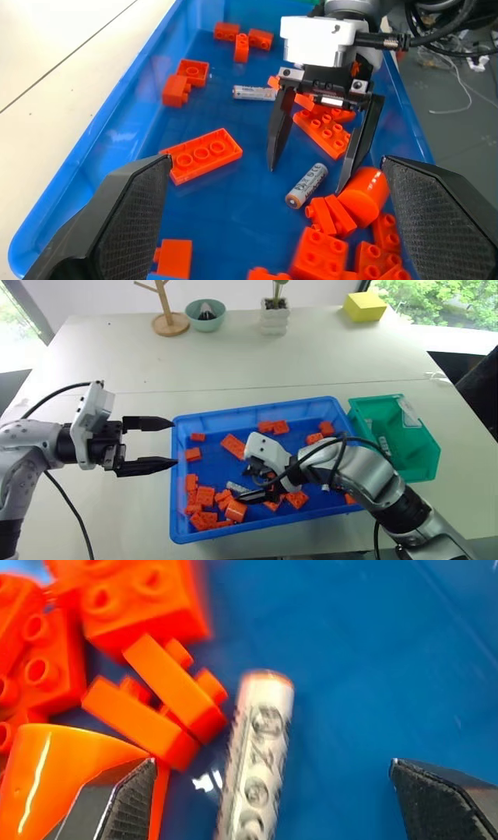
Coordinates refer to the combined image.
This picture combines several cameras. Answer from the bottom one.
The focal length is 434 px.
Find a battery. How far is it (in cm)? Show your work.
Pixel: (250, 771)
Edge pixels: (225, 767), (282, 776)
Span in the image = √((282 - 225)² + (776 - 767)²) = 58 px
True span ≈ 1.4 cm
Depth = focal length · true span / span in the image = 434 · 1.4 / 58 = 10.5 cm
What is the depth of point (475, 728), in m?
0.105
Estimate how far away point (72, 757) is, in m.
0.096
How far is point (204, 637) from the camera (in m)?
0.133
